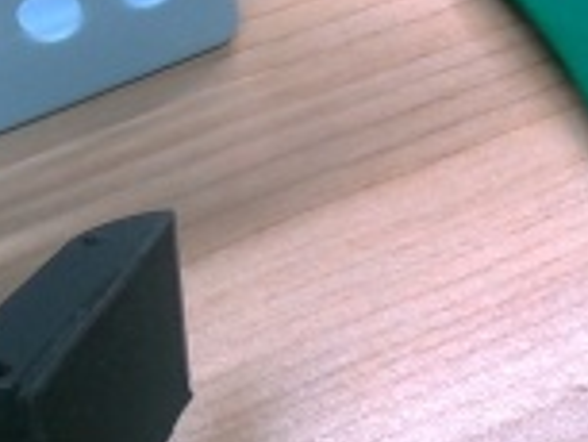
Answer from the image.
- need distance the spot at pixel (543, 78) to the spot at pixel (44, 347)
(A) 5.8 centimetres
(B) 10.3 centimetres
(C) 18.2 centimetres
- (B) 10.3 centimetres
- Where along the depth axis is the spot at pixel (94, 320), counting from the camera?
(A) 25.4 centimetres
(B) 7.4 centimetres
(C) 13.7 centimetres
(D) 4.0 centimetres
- (B) 7.4 centimetres
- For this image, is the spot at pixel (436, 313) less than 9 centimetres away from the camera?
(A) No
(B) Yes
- (A) No
